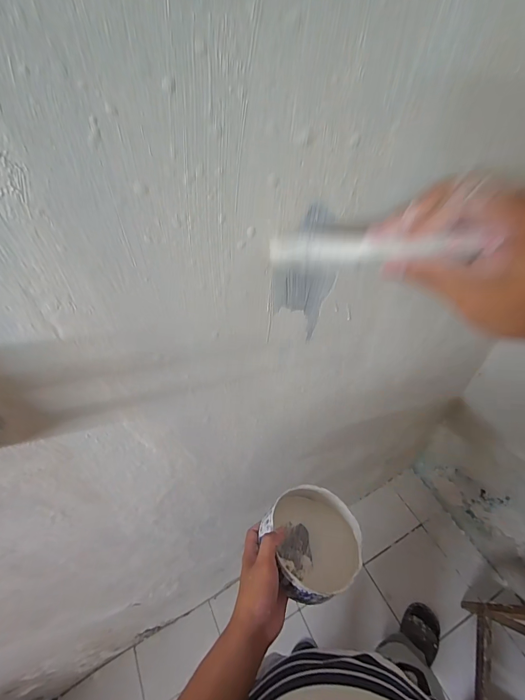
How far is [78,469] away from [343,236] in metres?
0.390

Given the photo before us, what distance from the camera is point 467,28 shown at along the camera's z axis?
0.832ft

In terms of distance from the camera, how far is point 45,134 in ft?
0.588

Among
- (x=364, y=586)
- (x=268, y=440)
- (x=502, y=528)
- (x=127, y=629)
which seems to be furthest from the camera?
(x=364, y=586)

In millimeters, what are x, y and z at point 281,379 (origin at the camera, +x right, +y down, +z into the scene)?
(27, 41, 468)

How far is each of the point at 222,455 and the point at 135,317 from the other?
32.6 centimetres

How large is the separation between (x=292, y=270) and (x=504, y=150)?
281 mm

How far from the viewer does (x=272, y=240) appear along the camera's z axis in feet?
0.978

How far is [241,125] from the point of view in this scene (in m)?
0.223

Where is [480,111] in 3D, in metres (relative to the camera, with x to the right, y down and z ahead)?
(0.209, -0.229, 0.316)

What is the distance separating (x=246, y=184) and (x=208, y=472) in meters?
0.448

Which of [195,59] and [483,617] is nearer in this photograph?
[195,59]

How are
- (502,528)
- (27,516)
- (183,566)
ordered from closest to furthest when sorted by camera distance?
1. (27,516)
2. (183,566)
3. (502,528)

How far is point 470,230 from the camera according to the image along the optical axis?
0.644 feet

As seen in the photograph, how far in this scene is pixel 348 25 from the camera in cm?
21.4

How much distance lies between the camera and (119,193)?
0.703ft

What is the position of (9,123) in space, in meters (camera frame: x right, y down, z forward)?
(-0.130, -0.117, 0.170)

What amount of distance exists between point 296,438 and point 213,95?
21.79 inches

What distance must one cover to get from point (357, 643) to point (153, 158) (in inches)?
63.72

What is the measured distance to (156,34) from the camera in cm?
17.4

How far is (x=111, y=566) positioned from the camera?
604 mm

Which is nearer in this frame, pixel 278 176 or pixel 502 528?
pixel 278 176

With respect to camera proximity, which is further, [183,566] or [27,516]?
[183,566]
